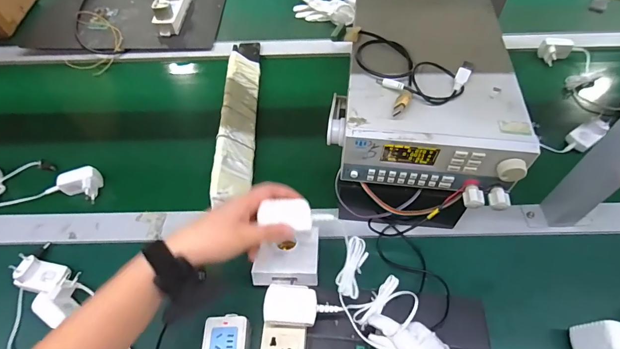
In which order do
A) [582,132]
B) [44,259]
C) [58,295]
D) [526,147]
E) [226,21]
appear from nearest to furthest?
1. [526,147]
2. [58,295]
3. [44,259]
4. [582,132]
5. [226,21]

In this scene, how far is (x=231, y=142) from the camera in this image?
0.621m

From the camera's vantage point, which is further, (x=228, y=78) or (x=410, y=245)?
(x=228, y=78)

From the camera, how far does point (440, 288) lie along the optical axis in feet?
1.586

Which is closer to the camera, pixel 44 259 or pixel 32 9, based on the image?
pixel 44 259

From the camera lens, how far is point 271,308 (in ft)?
1.370

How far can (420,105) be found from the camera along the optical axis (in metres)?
0.425

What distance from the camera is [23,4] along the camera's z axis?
0.908m

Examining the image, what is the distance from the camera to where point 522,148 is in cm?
39.1

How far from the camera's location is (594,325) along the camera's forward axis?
0.425 m

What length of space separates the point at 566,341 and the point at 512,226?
167 millimetres

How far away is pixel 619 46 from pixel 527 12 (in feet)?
1.220

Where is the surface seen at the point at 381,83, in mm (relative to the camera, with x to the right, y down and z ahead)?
(89, -113, 442)

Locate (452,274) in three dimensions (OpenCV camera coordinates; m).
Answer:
(0.217, 0.153, 0.544)

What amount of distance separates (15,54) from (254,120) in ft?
2.070

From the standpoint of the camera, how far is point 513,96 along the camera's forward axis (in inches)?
17.08

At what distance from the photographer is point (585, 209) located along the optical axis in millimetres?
506

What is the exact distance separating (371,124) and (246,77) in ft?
1.342

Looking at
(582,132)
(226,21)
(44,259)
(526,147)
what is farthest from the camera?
(226,21)

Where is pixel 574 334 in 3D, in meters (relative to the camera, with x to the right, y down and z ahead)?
(0.333, 0.201, 0.447)

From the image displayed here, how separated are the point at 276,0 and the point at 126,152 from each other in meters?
0.825

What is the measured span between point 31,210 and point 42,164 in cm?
8.8

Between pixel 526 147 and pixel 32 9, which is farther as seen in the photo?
pixel 32 9
